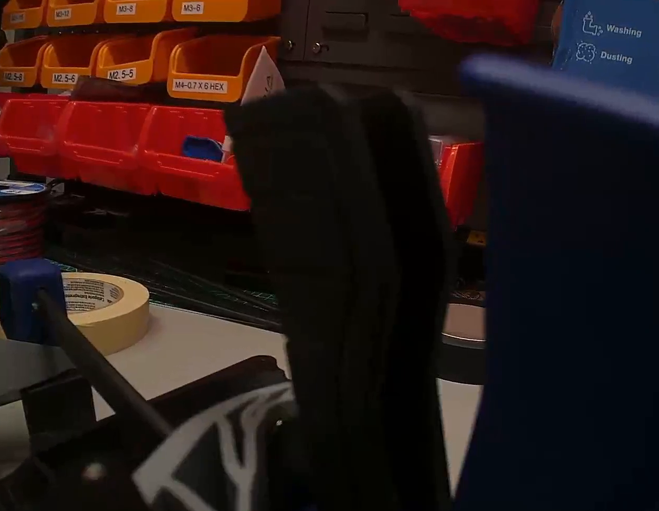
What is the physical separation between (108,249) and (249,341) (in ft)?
0.781

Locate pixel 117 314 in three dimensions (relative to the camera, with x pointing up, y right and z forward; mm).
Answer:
(-38, -136, 343)

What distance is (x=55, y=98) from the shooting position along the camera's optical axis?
20.19 inches

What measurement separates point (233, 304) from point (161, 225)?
9.54 inches

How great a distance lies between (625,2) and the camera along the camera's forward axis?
9.25 inches

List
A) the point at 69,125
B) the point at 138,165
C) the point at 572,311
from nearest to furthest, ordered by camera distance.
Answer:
the point at 572,311
the point at 138,165
the point at 69,125

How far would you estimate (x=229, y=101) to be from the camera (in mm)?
506

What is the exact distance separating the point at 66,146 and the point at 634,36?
1.500ft

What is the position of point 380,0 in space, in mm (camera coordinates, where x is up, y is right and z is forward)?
(259, 46, 501)

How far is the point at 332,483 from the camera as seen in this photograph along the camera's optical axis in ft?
0.281

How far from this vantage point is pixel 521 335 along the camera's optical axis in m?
0.065

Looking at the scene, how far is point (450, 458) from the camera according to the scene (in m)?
0.246

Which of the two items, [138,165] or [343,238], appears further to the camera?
[138,165]

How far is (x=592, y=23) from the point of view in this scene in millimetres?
246

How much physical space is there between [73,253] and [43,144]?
10.5 centimetres

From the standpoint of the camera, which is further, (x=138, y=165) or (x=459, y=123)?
(x=459, y=123)

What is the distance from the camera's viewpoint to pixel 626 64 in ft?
0.793

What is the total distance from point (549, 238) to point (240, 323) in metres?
0.364

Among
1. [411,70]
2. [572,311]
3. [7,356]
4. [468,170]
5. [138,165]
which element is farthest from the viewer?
[411,70]

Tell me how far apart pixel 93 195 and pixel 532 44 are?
53.2cm

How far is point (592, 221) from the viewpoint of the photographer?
54mm

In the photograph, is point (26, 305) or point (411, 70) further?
point (411, 70)

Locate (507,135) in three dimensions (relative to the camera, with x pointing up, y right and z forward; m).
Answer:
(0.015, 0.022, 0.061)
